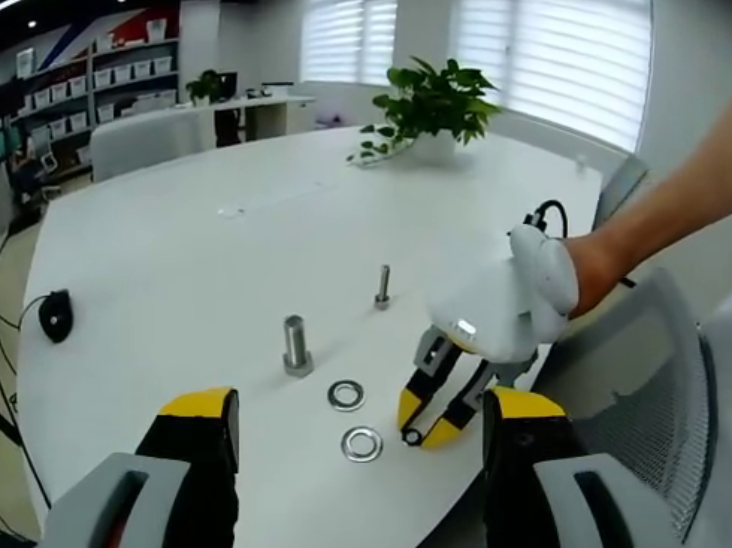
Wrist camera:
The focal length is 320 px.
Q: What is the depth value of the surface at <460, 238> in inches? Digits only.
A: 22.5
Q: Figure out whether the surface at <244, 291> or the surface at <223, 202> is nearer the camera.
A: surface at <244, 291>
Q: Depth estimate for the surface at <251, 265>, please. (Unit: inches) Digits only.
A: 17.6
